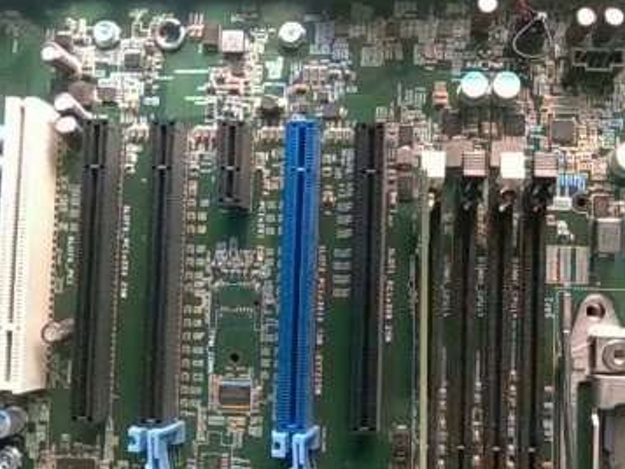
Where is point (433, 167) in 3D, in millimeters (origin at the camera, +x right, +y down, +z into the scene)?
(34, -19, 190)

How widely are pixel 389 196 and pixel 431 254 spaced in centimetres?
2.2

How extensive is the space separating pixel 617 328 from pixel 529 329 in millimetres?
26

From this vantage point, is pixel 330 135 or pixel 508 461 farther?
pixel 330 135

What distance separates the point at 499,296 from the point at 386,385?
4.3 centimetres

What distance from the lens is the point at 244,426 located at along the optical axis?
0.683 feet

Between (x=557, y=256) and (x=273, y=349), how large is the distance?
90 millimetres

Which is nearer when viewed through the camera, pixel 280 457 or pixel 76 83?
pixel 280 457

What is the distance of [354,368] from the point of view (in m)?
0.201

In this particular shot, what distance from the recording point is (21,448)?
0.218 metres

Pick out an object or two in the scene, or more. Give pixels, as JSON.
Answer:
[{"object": "ram", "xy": [424, 368]}]

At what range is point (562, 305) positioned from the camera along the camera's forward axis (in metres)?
0.198

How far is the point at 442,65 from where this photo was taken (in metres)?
0.212

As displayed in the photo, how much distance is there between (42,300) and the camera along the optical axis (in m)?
0.216

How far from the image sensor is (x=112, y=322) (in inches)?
8.51

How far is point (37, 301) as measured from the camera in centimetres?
21.4

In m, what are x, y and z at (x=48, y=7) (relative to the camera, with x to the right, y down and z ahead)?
(-0.083, -0.072, 0.232)
